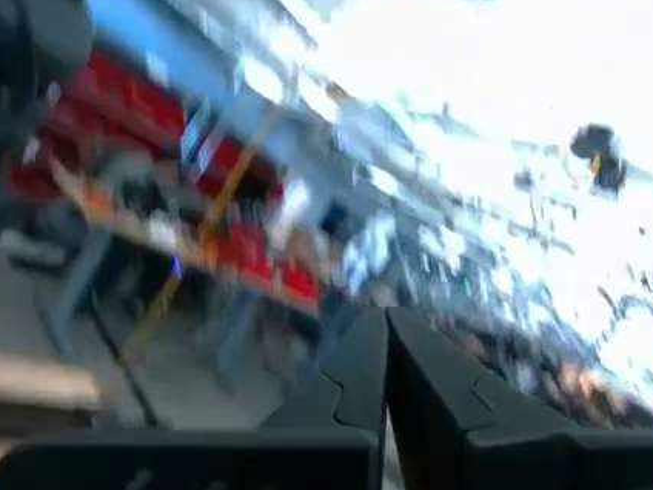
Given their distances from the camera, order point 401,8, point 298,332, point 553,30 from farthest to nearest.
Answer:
point 298,332 → point 401,8 → point 553,30

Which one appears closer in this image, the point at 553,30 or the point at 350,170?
the point at 553,30

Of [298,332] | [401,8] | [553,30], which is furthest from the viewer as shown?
[298,332]

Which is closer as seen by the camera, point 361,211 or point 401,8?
point 401,8

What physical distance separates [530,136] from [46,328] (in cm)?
360.7

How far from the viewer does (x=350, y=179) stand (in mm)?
4563

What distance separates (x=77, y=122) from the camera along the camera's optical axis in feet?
11.698

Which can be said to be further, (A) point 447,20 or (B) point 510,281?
(B) point 510,281

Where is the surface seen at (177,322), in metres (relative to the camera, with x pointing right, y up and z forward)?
(-1.120, -0.587, 3.791)

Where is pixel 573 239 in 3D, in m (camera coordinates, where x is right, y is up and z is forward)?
(2.046, 0.045, 4.081)

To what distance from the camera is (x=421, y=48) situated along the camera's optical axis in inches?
144.75

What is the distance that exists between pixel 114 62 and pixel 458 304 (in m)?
3.395

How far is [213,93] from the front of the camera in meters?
3.959

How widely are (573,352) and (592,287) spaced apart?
55.4 cm

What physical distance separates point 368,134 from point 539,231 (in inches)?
66.68

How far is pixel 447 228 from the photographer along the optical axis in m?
4.485

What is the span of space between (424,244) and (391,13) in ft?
6.508

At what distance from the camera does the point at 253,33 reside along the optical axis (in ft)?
13.002

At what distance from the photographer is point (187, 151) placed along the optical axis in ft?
12.926

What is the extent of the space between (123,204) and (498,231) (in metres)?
3.102

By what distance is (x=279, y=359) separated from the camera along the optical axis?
4244 millimetres

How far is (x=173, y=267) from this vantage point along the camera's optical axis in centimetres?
330.2

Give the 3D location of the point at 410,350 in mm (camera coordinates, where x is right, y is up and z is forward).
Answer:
(14, -17, 82)
